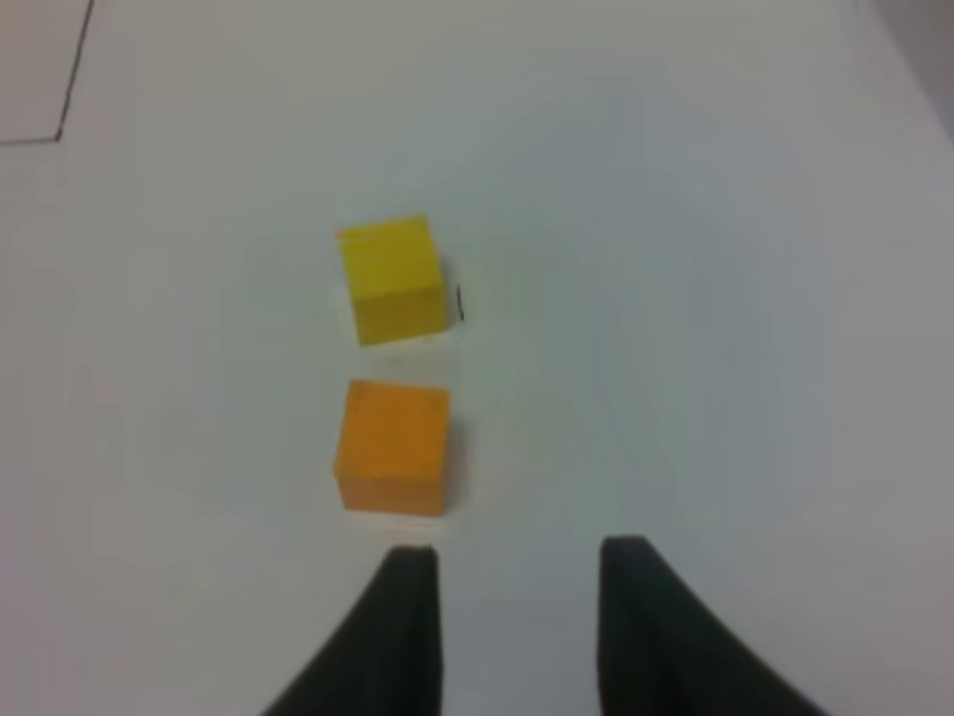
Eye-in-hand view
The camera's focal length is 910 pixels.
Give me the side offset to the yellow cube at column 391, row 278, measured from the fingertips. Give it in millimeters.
32 millimeters to the left.
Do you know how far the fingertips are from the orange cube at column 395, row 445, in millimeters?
233 millimeters.
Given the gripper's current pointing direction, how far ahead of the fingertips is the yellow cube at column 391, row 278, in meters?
0.277 meters.
